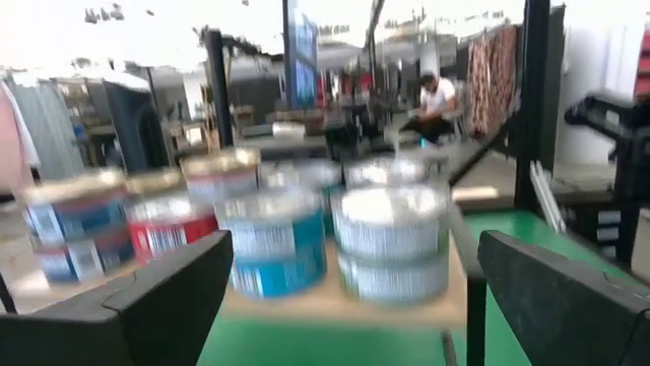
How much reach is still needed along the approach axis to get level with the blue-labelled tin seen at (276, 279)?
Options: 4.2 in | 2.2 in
4.2 in
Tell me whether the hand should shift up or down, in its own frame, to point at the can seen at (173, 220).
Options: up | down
down
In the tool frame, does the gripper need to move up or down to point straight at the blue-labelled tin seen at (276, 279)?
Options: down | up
down
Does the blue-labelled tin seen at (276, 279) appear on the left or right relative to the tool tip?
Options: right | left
left
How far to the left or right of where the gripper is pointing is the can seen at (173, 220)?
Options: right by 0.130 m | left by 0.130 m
left by 0.130 m
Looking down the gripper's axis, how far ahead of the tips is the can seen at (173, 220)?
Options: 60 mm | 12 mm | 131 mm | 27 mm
131 mm
